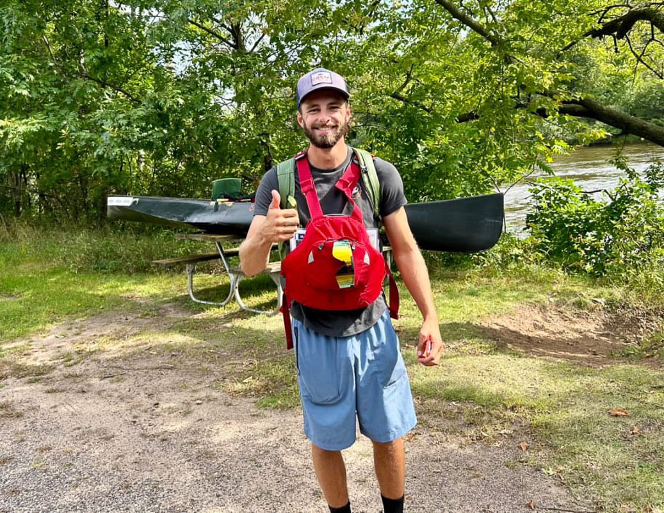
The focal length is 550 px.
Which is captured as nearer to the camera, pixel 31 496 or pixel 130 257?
pixel 31 496

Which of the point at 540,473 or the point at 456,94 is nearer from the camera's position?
the point at 540,473

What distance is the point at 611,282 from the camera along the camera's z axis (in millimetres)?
6926

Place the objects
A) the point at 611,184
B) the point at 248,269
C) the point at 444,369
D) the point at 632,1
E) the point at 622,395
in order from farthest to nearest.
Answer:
the point at 611,184 > the point at 632,1 > the point at 444,369 > the point at 622,395 > the point at 248,269

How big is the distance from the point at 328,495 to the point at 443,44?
630cm

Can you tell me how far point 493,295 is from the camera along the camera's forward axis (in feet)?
21.4

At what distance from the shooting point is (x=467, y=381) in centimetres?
387

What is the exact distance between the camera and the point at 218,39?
10516 millimetres

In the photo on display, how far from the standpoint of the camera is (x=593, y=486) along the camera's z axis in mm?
2486

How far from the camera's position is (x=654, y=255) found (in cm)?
711

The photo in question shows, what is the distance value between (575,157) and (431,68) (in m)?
16.9

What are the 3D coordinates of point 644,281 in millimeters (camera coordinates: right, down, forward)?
(3616, 289, 6379)

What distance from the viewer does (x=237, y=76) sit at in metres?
8.59

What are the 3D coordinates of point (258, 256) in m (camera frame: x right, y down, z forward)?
(-0.24, 0.00, 1.79)

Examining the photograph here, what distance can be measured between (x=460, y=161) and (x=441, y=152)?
1.02ft

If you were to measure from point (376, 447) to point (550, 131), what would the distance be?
6.57 meters

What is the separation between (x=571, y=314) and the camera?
6.00 metres

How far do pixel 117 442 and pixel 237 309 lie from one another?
3.15 meters

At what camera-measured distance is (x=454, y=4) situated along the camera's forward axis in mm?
6805

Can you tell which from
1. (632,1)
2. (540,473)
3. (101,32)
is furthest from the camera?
(101,32)

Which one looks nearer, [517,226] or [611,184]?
[517,226]

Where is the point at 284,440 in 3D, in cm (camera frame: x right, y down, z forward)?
(-27, 106, 317)

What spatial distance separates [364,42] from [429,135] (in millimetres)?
2014
